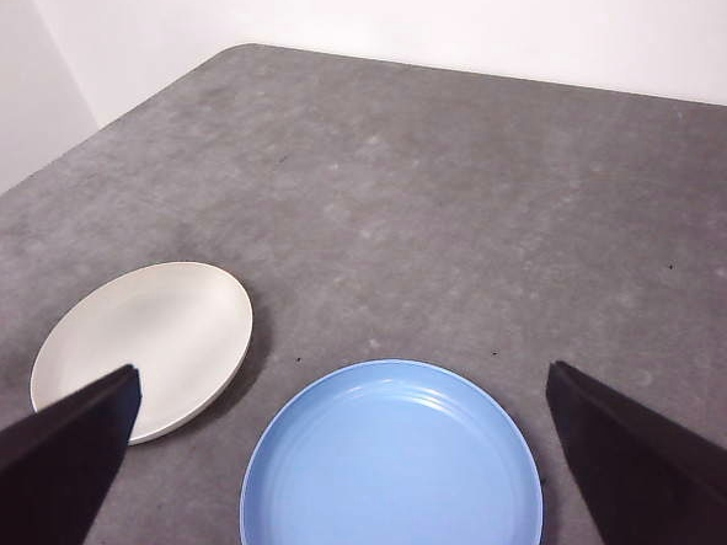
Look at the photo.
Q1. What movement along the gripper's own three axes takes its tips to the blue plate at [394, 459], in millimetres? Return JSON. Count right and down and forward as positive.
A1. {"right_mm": 36, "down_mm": 216, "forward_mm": 215}

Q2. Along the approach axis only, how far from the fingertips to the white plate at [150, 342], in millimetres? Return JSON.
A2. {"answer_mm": 349}

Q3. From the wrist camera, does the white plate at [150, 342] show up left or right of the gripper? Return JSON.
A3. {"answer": "left"}

